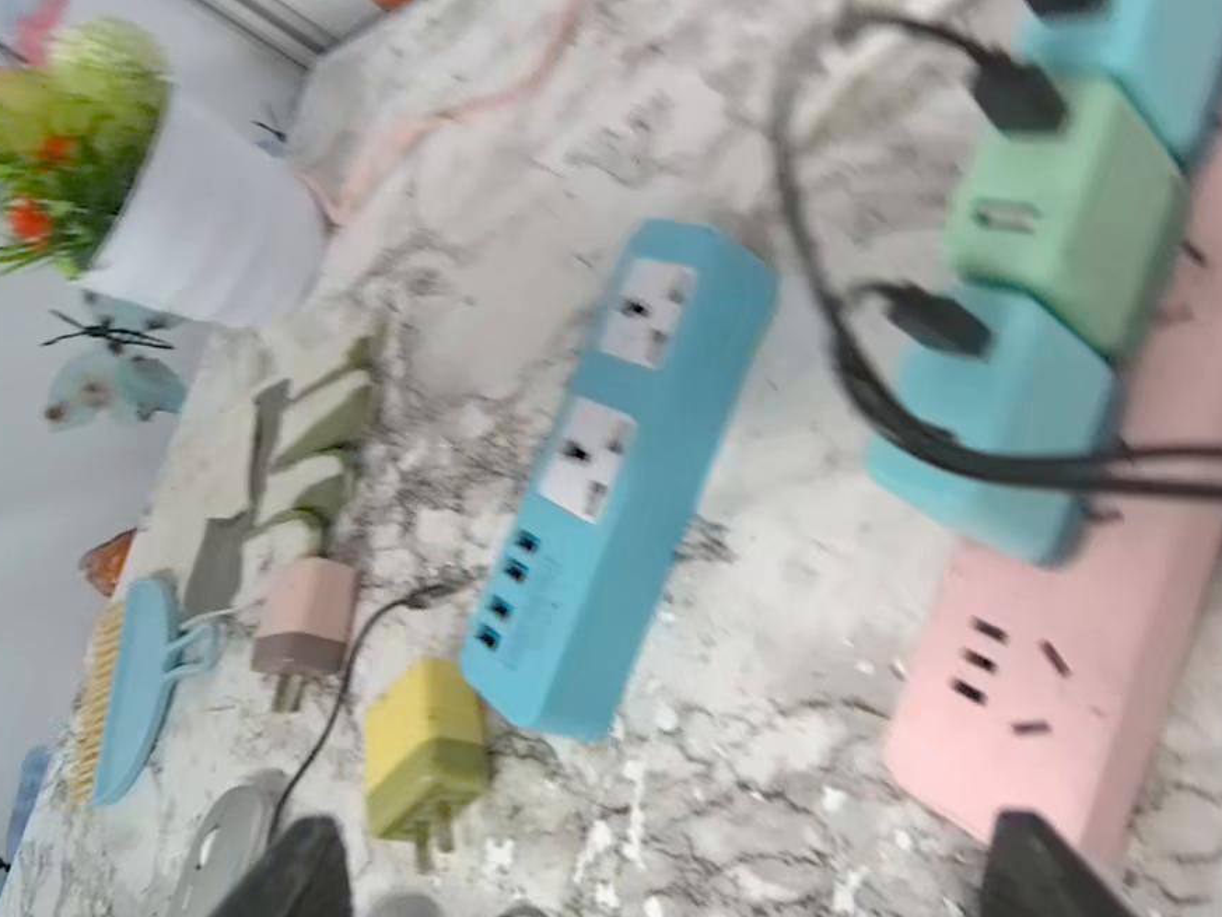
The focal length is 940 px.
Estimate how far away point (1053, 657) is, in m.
0.186
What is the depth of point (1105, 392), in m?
0.182
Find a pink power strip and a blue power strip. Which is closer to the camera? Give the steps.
Pink power strip: at (1044, 669), depth: about 18.6 cm
Blue power strip: at (578, 576), depth: about 28.8 cm
Compare the depths: 18.6 < 28.8
Answer: pink power strip
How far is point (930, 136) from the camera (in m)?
0.292
